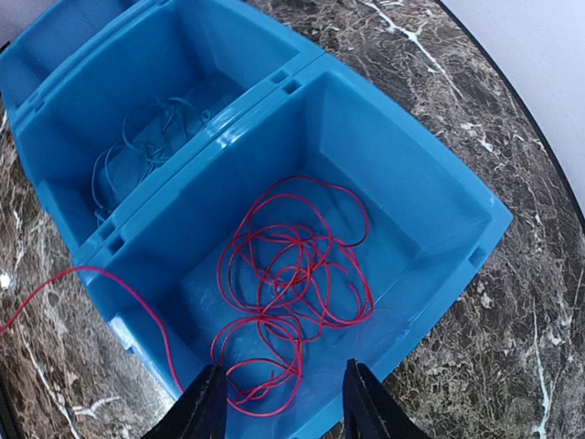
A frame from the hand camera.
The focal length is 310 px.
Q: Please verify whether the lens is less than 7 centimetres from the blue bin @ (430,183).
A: No.
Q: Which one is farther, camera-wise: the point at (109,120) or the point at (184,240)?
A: The point at (109,120).
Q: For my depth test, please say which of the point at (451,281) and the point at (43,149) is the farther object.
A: The point at (43,149).
